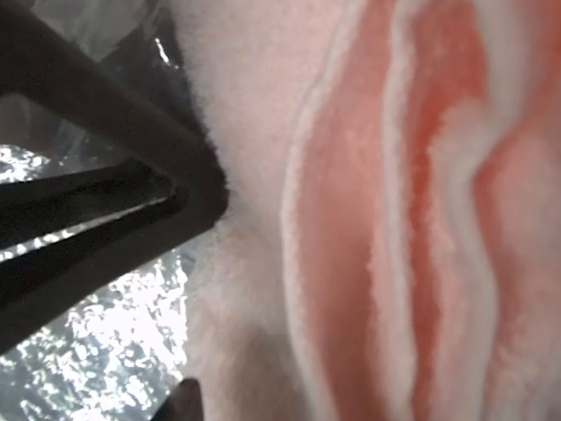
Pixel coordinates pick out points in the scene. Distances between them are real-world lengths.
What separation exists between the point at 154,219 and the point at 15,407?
0.086m

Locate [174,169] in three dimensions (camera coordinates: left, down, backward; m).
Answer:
(0.024, -0.010, -0.111)

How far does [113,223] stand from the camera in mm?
109

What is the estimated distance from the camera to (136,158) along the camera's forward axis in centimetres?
10.5

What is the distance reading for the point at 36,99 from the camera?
3.12 inches

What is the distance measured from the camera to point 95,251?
0.101m

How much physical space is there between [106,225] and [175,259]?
3.6 centimetres

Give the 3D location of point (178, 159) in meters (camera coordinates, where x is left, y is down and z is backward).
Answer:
(0.023, -0.012, -0.110)

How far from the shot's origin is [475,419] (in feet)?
0.239

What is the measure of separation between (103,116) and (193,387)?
0.171 ft

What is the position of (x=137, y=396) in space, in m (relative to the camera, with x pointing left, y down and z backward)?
(0.040, 0.048, -0.149)

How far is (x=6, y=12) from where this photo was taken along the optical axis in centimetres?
7.0

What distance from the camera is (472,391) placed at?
73 millimetres

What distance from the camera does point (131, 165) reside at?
11.2cm

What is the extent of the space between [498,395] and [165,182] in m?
0.082

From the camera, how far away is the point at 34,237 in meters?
0.101
